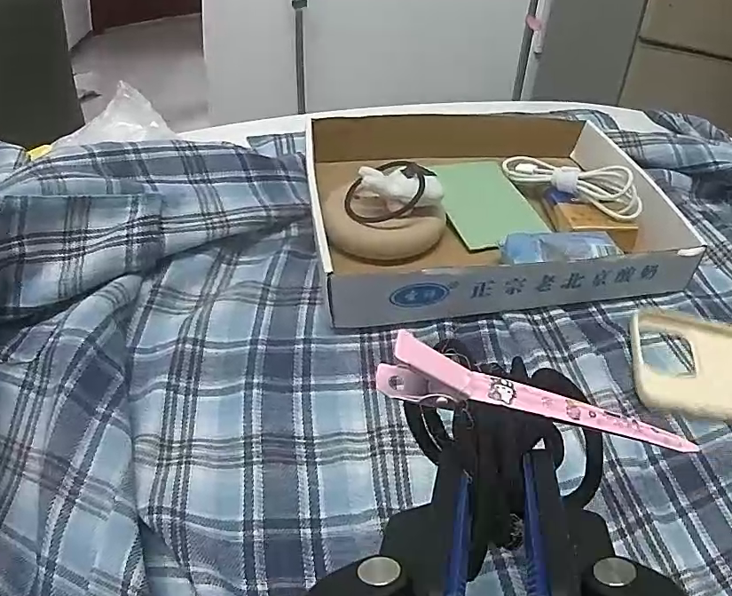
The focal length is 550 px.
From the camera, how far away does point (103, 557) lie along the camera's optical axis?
184 mm

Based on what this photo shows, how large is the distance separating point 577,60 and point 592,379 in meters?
1.24

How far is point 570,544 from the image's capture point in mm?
81

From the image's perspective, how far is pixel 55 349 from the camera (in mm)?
250

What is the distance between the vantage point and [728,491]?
0.700 feet

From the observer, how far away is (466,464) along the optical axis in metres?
0.12

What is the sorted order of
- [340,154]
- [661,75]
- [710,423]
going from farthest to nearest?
[661,75], [340,154], [710,423]

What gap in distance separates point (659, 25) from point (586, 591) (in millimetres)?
1201

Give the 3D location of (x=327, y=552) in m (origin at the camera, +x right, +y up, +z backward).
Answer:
(-0.020, -0.102, -0.206)

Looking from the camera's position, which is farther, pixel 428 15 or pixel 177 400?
pixel 428 15

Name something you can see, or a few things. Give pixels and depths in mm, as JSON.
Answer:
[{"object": "pink hair clip", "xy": [541, 404], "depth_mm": 119}, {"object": "blue plaid cloth", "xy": [97, 346], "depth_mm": 255}, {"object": "box", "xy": [496, 289], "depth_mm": 290}, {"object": "phone case", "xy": [719, 368], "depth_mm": 276}]

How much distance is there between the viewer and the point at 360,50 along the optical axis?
4.487 feet

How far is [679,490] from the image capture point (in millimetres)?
218

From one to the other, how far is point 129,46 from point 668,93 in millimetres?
3252

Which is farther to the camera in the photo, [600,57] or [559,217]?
[600,57]

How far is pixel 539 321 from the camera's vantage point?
30.3cm

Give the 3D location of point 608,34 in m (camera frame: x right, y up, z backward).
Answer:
(0.529, 0.629, -1.075)

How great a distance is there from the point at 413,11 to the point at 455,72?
0.750ft
